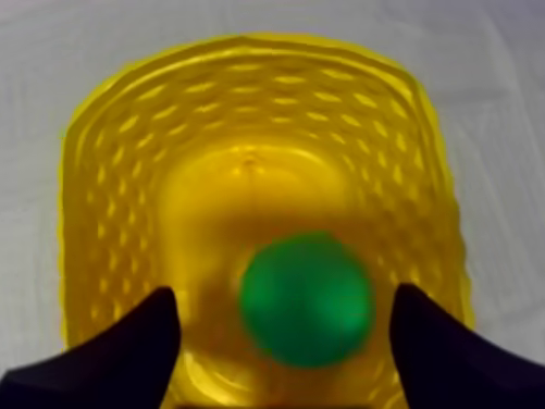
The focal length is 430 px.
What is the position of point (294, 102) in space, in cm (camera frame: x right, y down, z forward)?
(1.3, -6.1, 24.8)

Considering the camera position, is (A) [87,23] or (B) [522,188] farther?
(A) [87,23]

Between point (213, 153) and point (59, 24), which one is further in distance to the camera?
point (59, 24)

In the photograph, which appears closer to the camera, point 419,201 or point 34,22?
point 419,201

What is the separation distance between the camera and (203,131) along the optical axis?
0.268 meters

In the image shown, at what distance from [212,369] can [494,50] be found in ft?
1.119

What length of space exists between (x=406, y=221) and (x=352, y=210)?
0.056 meters

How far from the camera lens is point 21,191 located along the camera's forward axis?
0.279 metres

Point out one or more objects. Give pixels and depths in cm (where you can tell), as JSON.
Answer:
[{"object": "green pear", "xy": [307, 296]}, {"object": "yellow basket", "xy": [97, 196], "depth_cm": 20.7}]

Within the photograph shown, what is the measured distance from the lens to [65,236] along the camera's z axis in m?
0.172

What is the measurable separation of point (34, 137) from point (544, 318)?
415mm

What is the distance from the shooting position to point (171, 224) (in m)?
0.272

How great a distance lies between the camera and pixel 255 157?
0.939 ft

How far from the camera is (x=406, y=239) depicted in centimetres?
22.2

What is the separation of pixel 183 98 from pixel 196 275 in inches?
4.39

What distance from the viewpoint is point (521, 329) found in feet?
0.853

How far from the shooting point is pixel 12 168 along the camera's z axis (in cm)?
28.4

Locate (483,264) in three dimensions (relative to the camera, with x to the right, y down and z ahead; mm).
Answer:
(149, 43, 272)
